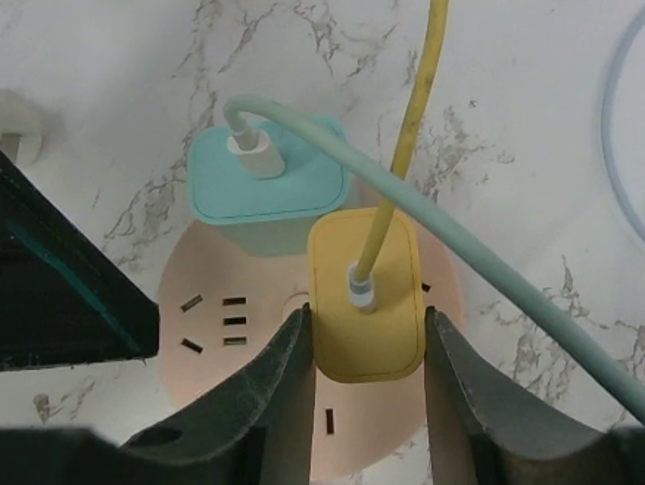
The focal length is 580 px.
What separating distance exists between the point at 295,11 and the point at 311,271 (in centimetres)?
14.5

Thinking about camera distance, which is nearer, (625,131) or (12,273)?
(12,273)

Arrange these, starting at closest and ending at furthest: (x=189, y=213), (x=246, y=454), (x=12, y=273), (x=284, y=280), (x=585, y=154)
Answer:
(x=246, y=454) < (x=12, y=273) < (x=284, y=280) < (x=585, y=154) < (x=189, y=213)

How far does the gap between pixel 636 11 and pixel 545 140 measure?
6.7cm

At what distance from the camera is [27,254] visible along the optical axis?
0.415ft

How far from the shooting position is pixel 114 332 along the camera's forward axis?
0.138m

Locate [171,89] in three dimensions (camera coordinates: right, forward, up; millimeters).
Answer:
(-62, 244, 63)

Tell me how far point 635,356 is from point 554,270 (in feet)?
0.132

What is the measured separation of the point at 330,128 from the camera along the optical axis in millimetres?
151

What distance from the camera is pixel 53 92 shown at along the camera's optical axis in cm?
25.3

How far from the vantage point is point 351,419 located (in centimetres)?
17.8

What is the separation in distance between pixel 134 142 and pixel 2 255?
12.6 cm

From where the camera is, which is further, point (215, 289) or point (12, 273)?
point (215, 289)

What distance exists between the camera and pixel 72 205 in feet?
0.787

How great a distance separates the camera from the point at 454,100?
0.222 m

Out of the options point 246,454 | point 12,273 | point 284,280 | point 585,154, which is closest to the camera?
point 246,454

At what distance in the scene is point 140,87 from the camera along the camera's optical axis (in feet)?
0.808

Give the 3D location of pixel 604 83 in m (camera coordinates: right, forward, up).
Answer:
(0.109, 0.213, 0.062)

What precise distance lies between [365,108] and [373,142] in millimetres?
15

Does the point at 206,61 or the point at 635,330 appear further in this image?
the point at 206,61

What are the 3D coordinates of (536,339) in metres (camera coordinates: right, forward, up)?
(0.076, 0.198, -0.034)

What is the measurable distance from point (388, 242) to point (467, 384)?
5.3 cm

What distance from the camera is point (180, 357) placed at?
189mm
